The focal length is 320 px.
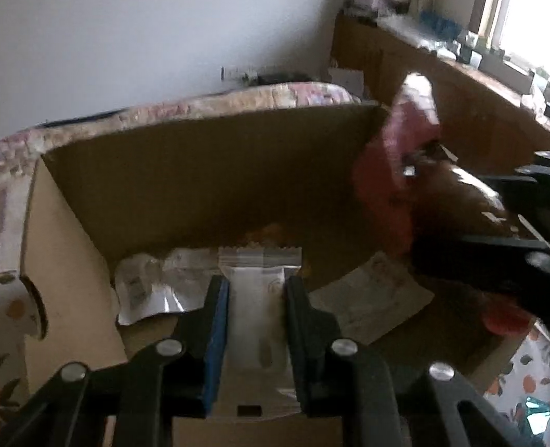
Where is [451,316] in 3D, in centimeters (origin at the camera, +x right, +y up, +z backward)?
(16.0, -8.6, -25.0)

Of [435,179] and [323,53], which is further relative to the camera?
[323,53]

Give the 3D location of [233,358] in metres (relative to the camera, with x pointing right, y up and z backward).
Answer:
(-0.014, -0.046, -0.102)

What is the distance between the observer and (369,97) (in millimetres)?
1781

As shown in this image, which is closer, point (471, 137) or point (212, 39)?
point (471, 137)

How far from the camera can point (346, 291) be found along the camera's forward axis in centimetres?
26.3

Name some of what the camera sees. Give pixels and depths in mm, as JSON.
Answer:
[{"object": "cardboard box", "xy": [210, 162], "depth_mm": 247}, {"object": "white snack packet", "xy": [257, 329], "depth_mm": 109}]

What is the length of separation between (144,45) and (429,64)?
149.6 centimetres

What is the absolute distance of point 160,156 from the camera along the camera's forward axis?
0.729 ft

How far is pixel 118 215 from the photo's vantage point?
23.6 cm

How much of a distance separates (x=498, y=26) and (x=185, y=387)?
215.4cm

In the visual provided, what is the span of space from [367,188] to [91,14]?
176.1 cm

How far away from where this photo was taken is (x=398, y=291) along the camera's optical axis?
0.27 metres

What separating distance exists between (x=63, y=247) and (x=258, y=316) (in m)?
0.14

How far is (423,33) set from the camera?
1.39 m

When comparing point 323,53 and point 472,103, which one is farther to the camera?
point 323,53

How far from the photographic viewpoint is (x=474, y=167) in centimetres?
129.0

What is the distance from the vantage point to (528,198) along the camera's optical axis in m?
0.12
